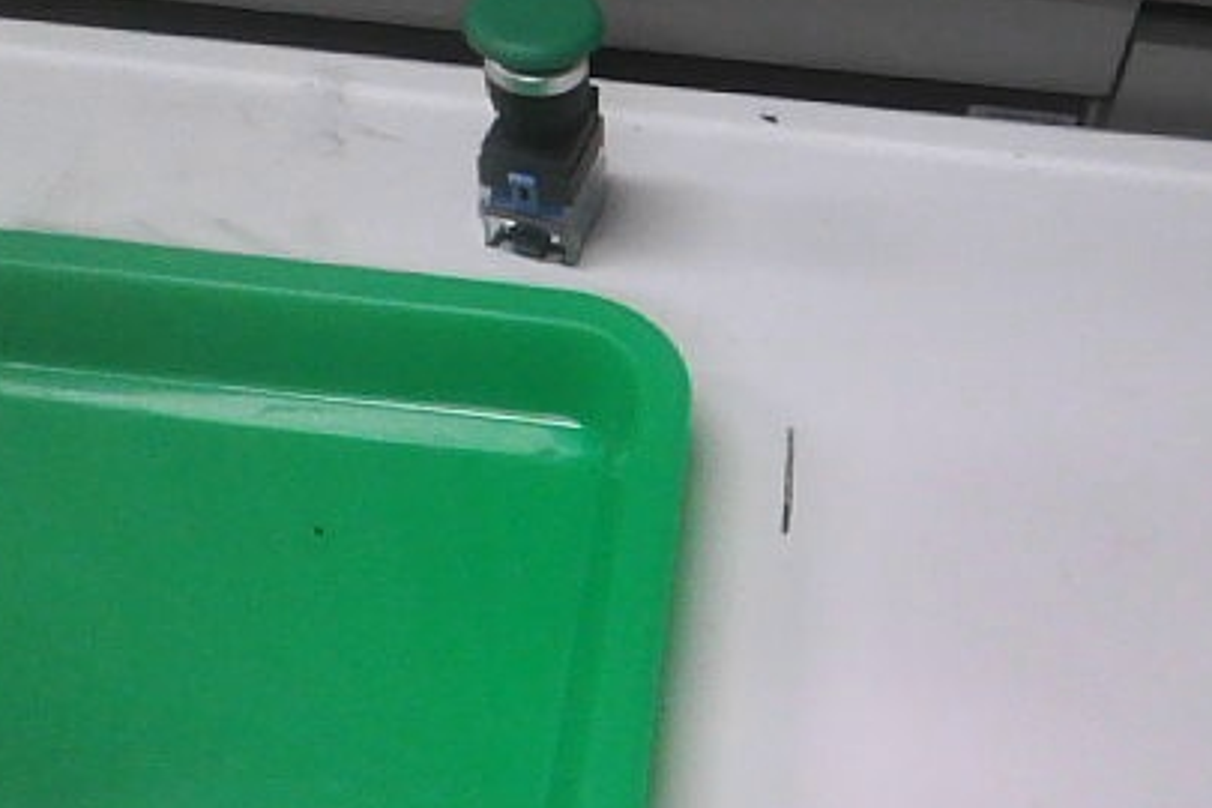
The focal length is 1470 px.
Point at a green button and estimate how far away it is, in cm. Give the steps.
Pixel: (534, 19)
Edge pixels: (465, 23), (603, 23)
Size in the image = 603 - 465 = 138 px
Physical size ~ 3.7 cm
Distance from the camera = focal length * physical size / size in the image = 1470 * 3.7 / 138 = 39.4 cm
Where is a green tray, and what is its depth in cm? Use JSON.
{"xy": [219, 564], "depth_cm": 38.0}
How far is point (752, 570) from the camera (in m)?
0.396
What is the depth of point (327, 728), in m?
0.355
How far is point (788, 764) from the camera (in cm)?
36.3
